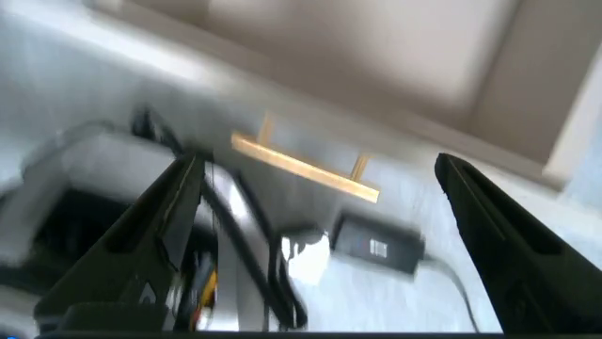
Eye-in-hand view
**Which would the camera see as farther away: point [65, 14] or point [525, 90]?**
point [525, 90]

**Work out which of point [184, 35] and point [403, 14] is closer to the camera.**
point [184, 35]

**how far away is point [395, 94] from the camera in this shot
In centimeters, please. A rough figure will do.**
about 35 cm

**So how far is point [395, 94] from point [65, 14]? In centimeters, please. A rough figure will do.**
about 30 cm

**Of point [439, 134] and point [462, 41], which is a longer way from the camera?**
point [462, 41]

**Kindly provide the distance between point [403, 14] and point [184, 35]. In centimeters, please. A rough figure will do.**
about 25 cm

